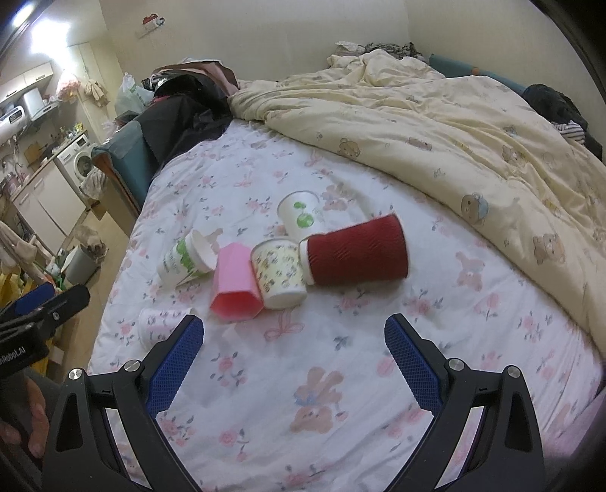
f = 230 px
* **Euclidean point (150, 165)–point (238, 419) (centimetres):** 68.7
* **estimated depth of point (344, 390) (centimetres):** 21.6
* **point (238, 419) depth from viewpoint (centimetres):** 21.0
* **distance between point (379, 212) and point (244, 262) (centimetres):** 22.6
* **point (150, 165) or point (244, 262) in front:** point (244, 262)
